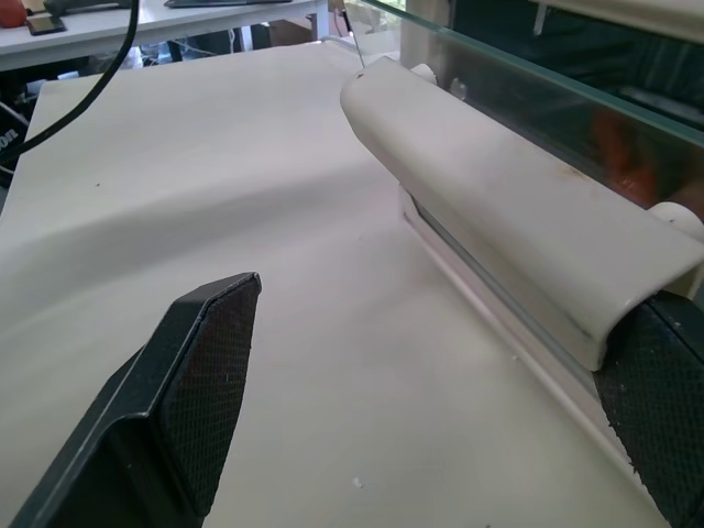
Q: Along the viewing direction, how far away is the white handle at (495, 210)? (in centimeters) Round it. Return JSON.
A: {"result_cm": 10}
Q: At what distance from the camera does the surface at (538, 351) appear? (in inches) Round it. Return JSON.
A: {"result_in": 9}
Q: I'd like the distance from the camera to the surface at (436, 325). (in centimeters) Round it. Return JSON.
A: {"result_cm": 26}
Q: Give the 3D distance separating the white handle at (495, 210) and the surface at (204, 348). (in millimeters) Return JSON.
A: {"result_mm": 68}
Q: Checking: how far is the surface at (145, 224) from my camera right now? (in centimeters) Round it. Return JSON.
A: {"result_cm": 36}
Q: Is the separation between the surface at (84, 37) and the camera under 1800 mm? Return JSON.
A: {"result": true}
